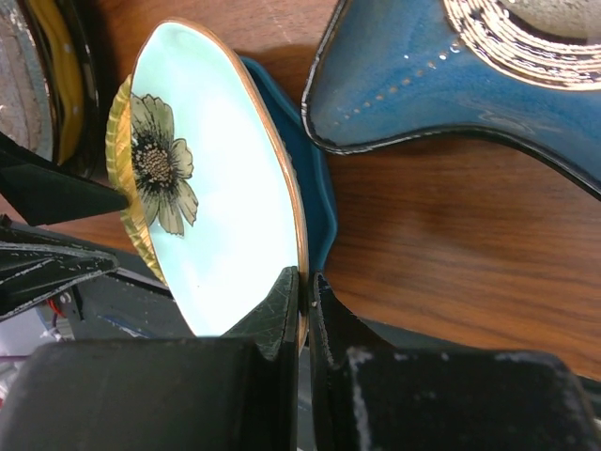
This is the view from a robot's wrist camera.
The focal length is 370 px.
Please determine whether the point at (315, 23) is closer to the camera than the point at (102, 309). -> Yes.
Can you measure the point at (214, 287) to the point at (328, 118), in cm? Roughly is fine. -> ~15 cm
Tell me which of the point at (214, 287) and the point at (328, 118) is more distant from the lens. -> The point at (214, 287) is the more distant one.
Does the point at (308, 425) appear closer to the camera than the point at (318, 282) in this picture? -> No.
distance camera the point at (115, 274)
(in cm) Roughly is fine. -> Its depth is about 41 cm.
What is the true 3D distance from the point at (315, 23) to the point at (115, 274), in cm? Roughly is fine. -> 34 cm
